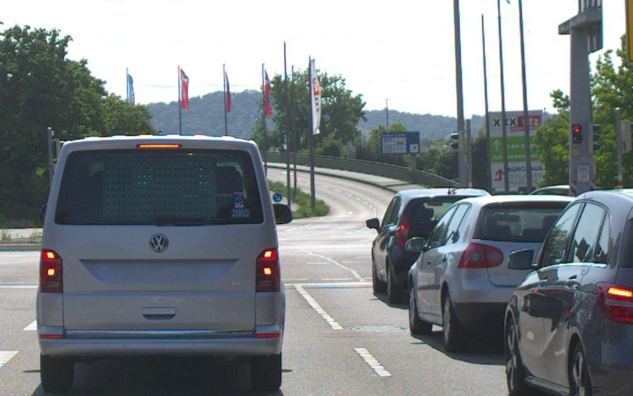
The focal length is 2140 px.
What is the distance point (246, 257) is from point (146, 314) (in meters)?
0.84

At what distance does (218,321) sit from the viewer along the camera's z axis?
1559 cm

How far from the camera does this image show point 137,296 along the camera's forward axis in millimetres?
15613

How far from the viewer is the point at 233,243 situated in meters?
15.7

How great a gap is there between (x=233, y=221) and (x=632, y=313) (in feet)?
12.7

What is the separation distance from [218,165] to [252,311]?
3.66 feet

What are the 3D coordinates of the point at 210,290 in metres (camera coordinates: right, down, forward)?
(-0.77, 0.67, 15.58)

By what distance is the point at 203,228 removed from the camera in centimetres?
1561

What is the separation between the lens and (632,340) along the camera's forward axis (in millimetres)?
12674

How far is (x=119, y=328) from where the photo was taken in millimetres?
15615

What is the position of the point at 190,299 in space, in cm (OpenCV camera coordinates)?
(-92, 74, 1559)

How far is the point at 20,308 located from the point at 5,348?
7104 mm

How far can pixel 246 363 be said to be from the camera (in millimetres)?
15917

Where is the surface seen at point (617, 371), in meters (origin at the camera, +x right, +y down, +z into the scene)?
(1.79, 1.03, 12.82)

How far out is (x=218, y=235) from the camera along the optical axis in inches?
616

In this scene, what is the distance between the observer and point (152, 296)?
15.6 metres
